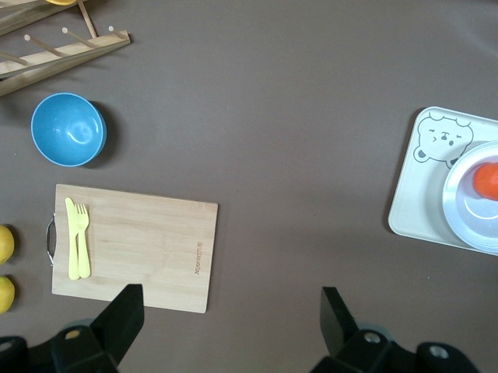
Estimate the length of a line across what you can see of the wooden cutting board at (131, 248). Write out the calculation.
Physical span ≈ 32.3 cm
Edges: (56, 239), (211, 258)
Apparent span = √((211 - 56)² + (258 - 239)²) = 156 px
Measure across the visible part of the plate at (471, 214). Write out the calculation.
Physical span ≈ 19.4 cm
Edges: (470, 151), (470, 245)
Apparent span = 245 - 151 = 94 px
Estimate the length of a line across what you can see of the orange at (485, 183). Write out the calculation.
Physical span ≈ 6.5 cm
Edges: (485, 164), (485, 197)
Apparent span = 197 - 164 = 33 px
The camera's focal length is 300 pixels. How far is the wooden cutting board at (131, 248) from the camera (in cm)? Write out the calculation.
Distance from the camera = focal length × physical span / apparent span = 300 × 32.3 / 156 = 62.1 cm
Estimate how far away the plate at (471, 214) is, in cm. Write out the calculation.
Distance from the camera = focal length × physical span / apparent span = 300 × 19.4 / 94 = 61.9 cm
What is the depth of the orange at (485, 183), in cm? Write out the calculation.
Distance from the camera = focal length × physical span / apparent span = 300 × 6.5 / 33 = 59.1 cm
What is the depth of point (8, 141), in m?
0.606
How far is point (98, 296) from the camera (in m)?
0.637
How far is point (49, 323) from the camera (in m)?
0.655
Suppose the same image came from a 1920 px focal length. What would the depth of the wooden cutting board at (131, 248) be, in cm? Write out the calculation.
Distance from the camera = focal length × physical span / apparent span = 1920 × 32.3 / 156 = 397.5 cm
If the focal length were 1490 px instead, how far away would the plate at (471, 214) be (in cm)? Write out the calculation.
Distance from the camera = focal length × physical span / apparent span = 1490 × 19.4 / 94 = 307.5 cm
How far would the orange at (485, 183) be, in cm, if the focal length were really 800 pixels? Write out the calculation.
Distance from the camera = focal length × physical span / apparent span = 800 × 6.5 / 33 = 157.6 cm
